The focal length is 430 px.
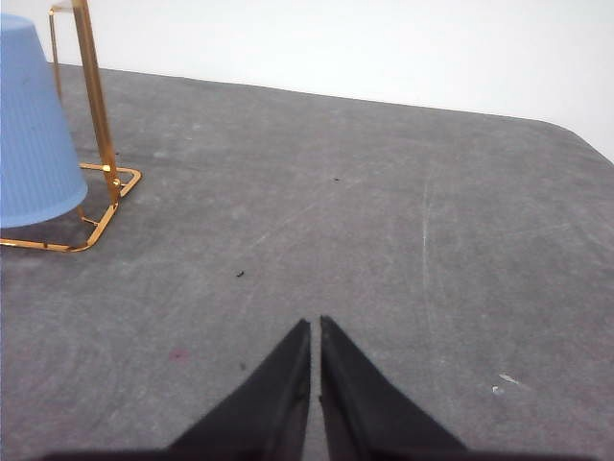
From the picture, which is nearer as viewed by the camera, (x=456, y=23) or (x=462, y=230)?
(x=462, y=230)

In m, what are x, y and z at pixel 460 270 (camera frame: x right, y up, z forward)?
(0.116, -0.033, 0.346)

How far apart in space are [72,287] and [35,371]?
66mm

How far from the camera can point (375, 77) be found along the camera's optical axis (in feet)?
2.195

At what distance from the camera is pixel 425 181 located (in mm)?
473

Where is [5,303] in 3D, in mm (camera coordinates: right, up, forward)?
(-189, -45, 265)

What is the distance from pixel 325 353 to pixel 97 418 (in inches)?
6.57

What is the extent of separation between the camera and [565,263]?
0.370 m

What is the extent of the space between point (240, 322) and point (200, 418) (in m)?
0.067

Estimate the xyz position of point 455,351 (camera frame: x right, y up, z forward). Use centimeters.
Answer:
(8.8, -7.7, 27.4)

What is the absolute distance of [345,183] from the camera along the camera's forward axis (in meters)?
0.447

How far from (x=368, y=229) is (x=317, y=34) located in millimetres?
386

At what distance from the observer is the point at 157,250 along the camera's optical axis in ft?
1.062

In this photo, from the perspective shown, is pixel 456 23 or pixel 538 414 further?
pixel 456 23

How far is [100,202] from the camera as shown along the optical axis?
0.367m

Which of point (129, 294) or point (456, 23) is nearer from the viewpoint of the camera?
point (129, 294)

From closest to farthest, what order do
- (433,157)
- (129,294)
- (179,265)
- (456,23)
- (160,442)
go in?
1. (160,442)
2. (129,294)
3. (179,265)
4. (433,157)
5. (456,23)

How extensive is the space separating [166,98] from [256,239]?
347 mm

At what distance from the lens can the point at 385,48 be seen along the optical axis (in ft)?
2.118

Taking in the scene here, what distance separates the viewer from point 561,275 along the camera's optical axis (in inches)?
14.00

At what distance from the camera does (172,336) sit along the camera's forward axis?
25.8 cm

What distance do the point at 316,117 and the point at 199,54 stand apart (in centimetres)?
21.6

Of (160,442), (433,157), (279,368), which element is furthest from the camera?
(433,157)
